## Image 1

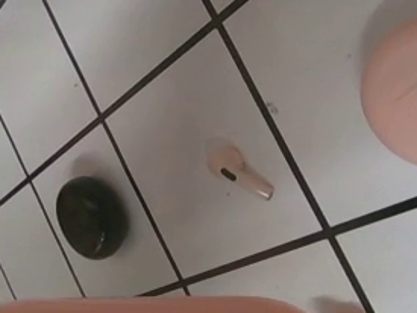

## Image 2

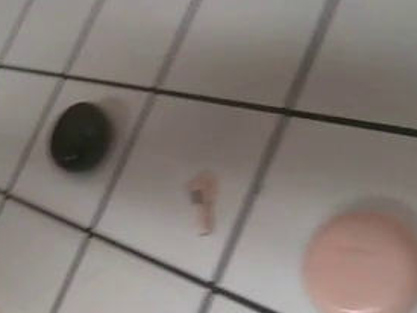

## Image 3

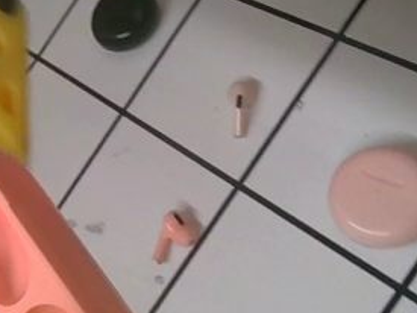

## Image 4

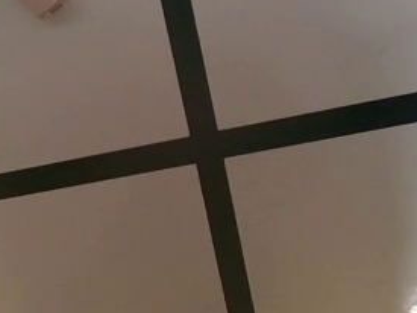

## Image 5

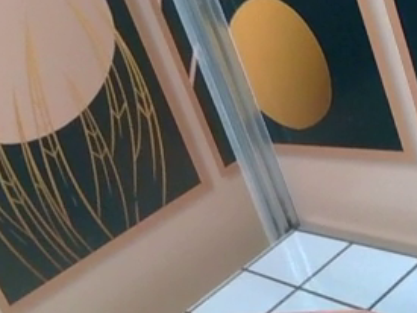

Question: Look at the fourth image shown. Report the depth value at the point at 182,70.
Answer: 8.2 cm.

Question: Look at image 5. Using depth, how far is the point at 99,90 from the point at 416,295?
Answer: 43.1 cm.

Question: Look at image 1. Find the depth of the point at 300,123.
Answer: 24.7 cm.

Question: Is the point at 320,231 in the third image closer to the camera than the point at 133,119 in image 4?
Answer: No.

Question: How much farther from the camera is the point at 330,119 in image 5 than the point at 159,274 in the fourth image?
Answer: 66.6 cm.

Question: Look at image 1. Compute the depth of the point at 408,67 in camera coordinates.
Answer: 19.3 cm.

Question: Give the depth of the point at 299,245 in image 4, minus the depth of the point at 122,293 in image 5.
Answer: -69.3 cm.

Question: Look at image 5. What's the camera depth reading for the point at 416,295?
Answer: 64.2 cm.

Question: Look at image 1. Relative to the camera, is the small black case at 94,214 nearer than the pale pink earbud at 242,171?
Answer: No.

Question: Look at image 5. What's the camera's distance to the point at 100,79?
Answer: 75.4 cm.

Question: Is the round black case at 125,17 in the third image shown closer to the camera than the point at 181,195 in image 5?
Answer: Yes.

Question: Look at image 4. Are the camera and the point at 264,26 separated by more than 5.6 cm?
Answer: Yes.

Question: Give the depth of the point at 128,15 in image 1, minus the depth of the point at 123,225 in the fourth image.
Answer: 20.6 cm.

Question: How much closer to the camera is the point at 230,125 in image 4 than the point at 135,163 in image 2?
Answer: 28.8 cm.

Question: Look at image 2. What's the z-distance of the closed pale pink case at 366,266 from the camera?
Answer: 25.1 cm.

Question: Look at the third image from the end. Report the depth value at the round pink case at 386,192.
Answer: 29.0 cm.

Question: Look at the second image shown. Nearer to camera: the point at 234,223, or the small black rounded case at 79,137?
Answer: The point at 234,223.

